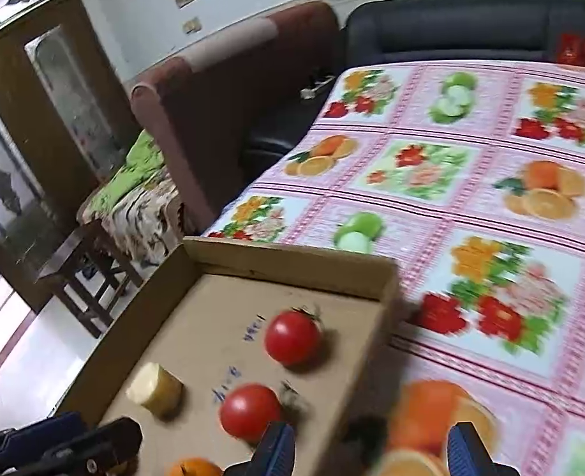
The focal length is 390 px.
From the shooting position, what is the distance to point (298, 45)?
1523 millimetres

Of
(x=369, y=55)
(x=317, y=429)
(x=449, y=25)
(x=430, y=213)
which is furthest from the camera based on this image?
(x=369, y=55)

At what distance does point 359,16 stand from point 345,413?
65.06 inches

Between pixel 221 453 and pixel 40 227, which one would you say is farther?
pixel 40 227

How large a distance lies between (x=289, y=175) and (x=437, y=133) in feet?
0.54

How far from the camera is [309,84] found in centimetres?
157.1

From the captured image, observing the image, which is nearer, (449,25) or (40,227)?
(449,25)

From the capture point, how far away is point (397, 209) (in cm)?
32.5

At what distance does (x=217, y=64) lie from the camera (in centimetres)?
128.2

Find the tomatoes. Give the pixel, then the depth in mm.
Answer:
(250,412), 190 mm

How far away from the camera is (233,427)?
19.2 centimetres

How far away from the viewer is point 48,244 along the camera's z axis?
268.6 cm

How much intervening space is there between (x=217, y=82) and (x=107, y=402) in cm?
124.1

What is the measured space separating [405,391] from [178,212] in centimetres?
147.6

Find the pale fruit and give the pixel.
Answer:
(155, 388)

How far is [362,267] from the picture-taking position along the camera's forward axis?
9.57 inches

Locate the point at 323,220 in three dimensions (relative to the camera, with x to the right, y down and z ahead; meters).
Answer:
(0.027, -0.015, 0.352)

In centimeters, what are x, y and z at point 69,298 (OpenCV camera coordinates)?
(-114.4, 22.8, 175.2)

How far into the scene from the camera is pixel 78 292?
1.62 metres
